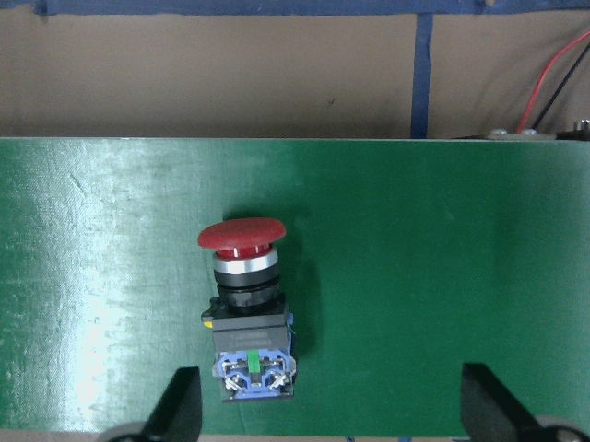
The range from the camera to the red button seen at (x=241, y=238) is 180 mm.
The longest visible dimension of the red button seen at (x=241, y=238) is 38 mm.
